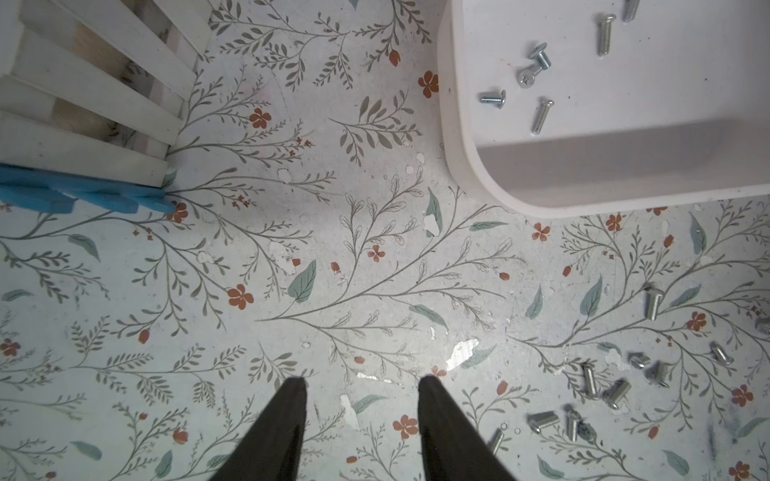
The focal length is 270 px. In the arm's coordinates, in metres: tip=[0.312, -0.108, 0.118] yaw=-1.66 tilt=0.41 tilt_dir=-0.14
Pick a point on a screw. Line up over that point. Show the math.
Screw: at (605, 25)
Spot straight below the gripper: (366, 299)
Gap right in the image ≈ 0.169 m
Gap up in the image ≈ 0.185 m
Image right, in the arm's axes = (cos(yaw), sin(yaw)) = (cos(-1.66), sin(-1.66)) = (-0.089, -0.996)
Image up, in the arm's axes = (-sin(yaw), cos(yaw)) = (0.996, -0.089)
Move = gap right × image right + gap up × image up = 0.169 × (-0.089, -0.996) + 0.185 × (0.996, -0.089) = (0.169, -0.185) m
Goal = tip + move = (0.312, -0.108) + (0.169, -0.185) = (0.481, -0.293) m
Length of the move = √(0.169² + (-0.185)²) = 0.251 m
Already lined up (within 0.02 m)? 0.251 ≥ 0.02, so no
